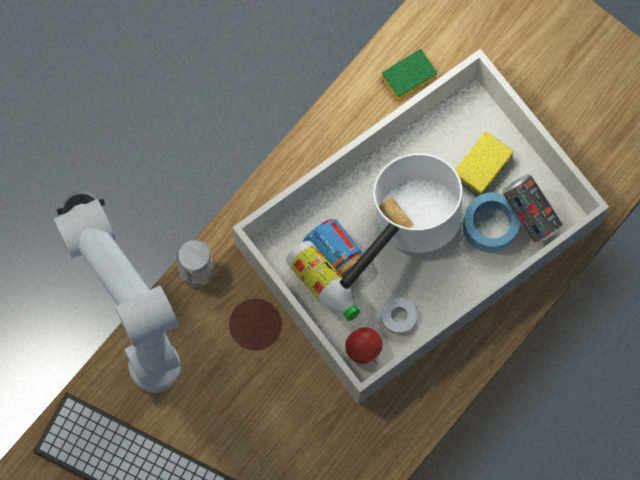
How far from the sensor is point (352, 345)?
442.9 centimetres

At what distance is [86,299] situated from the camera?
5229mm

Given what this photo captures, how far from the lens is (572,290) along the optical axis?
5.246m

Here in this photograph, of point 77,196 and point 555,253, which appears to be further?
point 555,253

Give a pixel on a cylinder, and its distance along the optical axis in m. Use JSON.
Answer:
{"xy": [395, 213], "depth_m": 4.489}

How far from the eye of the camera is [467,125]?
461.4cm

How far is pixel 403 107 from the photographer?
4499 millimetres

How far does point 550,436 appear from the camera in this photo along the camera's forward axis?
5.158 m

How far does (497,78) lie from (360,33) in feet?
3.066

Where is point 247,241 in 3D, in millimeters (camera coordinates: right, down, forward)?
(-138, 3, 4426)

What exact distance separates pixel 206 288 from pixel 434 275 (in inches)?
17.51

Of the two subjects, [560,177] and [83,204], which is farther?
[560,177]

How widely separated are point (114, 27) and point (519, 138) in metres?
1.213

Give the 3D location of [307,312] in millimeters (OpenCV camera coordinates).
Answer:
(-24, 141, 4511)

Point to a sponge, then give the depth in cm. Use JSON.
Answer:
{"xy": [409, 74], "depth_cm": 461.0}

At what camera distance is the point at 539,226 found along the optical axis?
14.654 ft

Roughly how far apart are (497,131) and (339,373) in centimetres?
59.4

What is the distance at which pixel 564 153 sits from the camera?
176.29 inches
